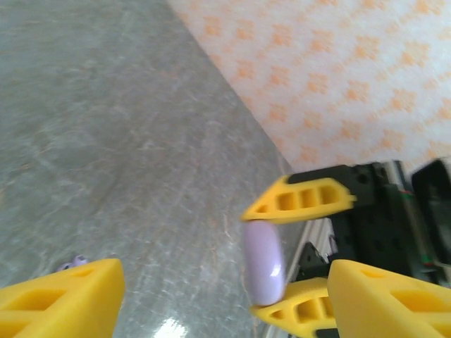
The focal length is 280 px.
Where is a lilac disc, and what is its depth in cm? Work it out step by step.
Pixel: (263, 255)
Opposite edges: (260, 220), (269, 304)
Size in the image = √((269 - 260)² + (304 - 220)²) = 84 px
Real size ≈ 4.5 cm
Depth = focal length · real size / size in the image = 280 · 4.5 / 84 = 15.0 cm
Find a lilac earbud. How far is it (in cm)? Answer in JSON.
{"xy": [79, 258], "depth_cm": 29.1}
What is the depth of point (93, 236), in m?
0.32
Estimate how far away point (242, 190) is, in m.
0.54
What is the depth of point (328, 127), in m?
0.70
